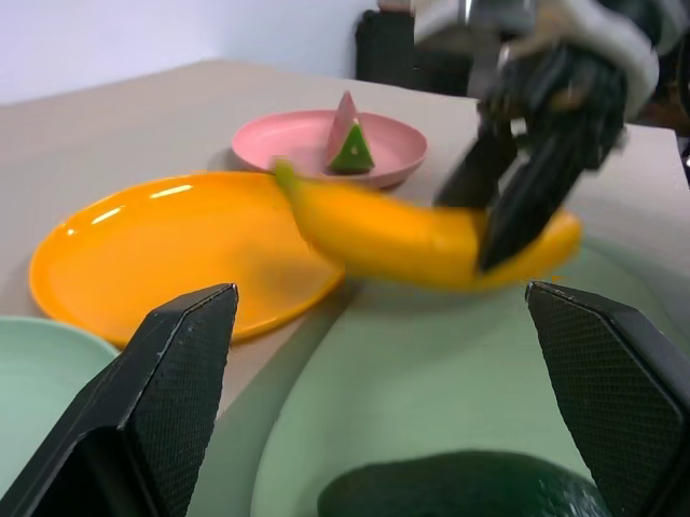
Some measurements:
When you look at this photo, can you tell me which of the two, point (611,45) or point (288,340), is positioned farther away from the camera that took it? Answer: point (288,340)
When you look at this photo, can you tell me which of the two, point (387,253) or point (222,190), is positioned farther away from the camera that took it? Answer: point (222,190)
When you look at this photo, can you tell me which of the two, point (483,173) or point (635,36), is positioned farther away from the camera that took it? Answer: point (483,173)
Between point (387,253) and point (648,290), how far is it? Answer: 187 millimetres
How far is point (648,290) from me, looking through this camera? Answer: 263 millimetres
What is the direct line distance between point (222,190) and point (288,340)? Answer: 178 millimetres
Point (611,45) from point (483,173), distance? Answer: 80 millimetres
